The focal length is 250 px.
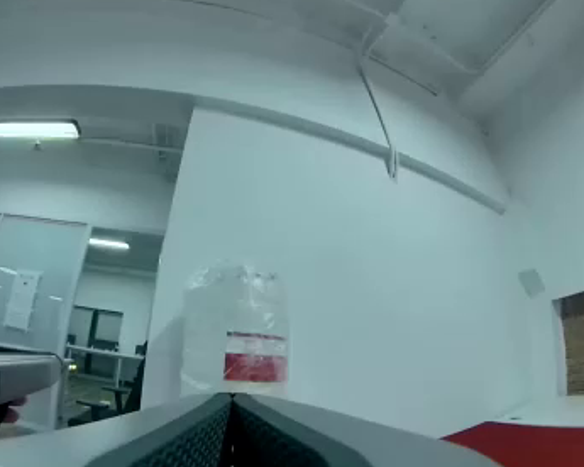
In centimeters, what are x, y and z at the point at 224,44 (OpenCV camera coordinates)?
(-33.5, -109.1, 127.2)

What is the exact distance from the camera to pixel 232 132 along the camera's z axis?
107.6 centimetres

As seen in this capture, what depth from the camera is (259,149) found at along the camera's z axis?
3.584 ft

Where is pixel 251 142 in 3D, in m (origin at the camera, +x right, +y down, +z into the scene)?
(-0.167, -0.399, 1.091)

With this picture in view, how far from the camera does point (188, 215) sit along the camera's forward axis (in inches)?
33.14

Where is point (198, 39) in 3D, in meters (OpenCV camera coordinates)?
(-0.468, -1.117, 1.219)

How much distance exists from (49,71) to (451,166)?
7.649ft

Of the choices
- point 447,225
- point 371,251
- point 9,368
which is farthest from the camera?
point 447,225

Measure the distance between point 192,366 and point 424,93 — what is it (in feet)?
8.080

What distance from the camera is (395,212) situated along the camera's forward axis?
50.20 inches

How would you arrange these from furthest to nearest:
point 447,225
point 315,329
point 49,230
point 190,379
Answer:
point 49,230 > point 447,225 > point 315,329 > point 190,379

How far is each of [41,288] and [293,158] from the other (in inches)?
104.56

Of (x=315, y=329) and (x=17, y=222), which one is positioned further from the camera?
(x=17, y=222)

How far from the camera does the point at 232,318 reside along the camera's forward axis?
1.642 feet

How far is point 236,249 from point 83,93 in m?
1.014

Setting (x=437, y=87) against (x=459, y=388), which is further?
(x=437, y=87)

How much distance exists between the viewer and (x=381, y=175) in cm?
135.3

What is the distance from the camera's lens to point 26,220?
1851 millimetres

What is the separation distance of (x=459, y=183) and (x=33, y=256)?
3.763m

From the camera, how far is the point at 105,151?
2.386m

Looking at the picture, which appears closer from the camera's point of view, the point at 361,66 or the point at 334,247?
the point at 334,247

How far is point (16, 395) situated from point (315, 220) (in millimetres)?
1016

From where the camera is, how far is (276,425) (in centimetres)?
7.3
